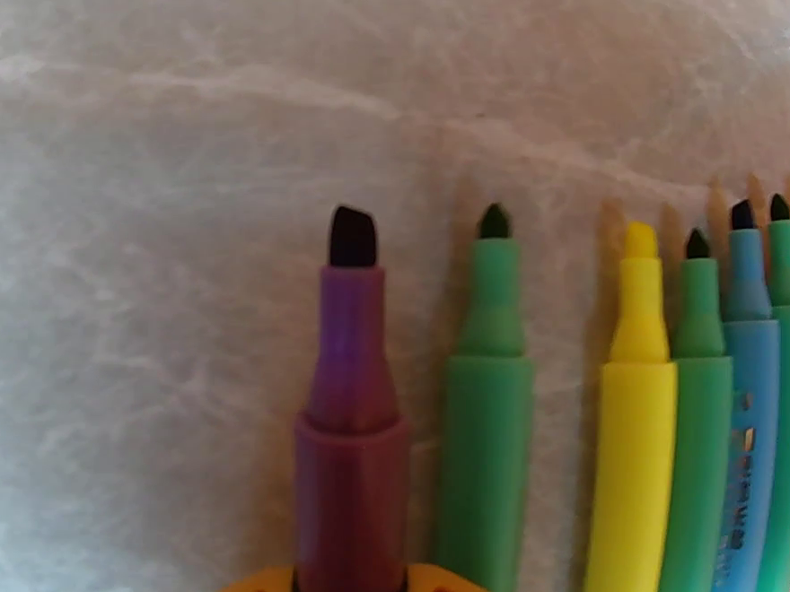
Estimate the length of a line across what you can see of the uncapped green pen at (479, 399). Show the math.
Actual size ≈ 1.5 cm
Opposite edges: (443, 397), (533, 403)
Size in pixels = √((533 − 443)² + (403 − 397)²) = 90 px
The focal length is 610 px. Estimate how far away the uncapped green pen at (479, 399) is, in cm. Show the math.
Distance from the camera = focal length × actual size / size in pixels = 610 × 1.5 / 90 = 10.2 cm
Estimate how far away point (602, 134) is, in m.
0.112
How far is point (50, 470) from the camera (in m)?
0.095
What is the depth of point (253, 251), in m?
0.102
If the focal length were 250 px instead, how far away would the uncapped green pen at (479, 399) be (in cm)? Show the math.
Distance from the camera = focal length × actual size / size in pixels = 250 × 1.5 / 90 = 4.2 cm
